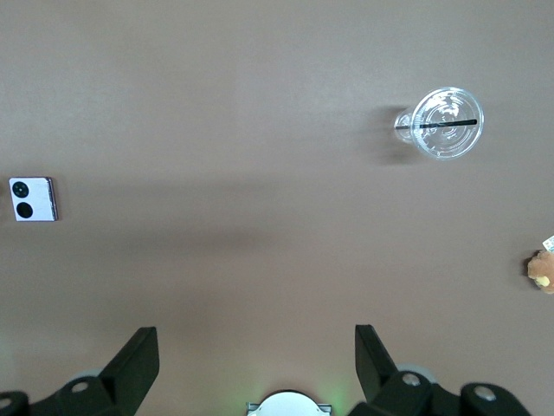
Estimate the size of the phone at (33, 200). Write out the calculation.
True size ≈ 8.4 cm
Endpoints: (30, 177), (36, 221)
Apparent size = √((36 − 30)² + (221 − 177)²) = 44 px
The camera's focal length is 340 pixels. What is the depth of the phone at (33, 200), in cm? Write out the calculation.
Distance from the camera = focal length × true size ÷ apparent size = 340 × 8.4 ÷ 44 = 64.9 cm
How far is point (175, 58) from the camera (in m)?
0.58
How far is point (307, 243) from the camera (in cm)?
64.4
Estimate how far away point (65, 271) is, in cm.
67.7
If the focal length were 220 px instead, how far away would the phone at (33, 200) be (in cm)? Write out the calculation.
Distance from the camera = focal length × true size ÷ apparent size = 220 × 8.4 ÷ 44 = 42.0 cm
